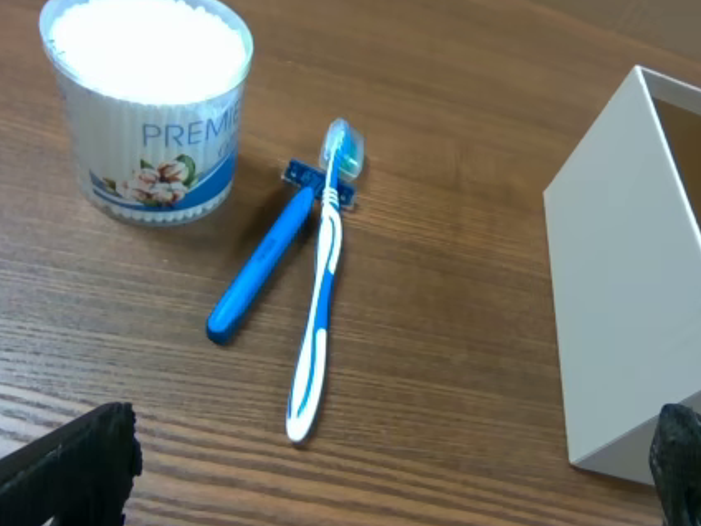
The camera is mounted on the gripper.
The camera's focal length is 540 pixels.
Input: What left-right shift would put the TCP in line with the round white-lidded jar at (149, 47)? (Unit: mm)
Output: 102 mm left.
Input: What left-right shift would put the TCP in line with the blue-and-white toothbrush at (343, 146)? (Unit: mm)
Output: 32 mm left.
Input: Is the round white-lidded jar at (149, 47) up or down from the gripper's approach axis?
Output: Up.
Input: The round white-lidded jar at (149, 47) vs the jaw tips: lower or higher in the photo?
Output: Higher.
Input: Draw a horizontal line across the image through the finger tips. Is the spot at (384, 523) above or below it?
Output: Below.
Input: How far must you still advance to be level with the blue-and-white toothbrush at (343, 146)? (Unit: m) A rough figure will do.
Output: Approximately 0.23 m.
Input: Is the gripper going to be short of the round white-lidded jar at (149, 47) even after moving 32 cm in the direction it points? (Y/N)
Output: N.
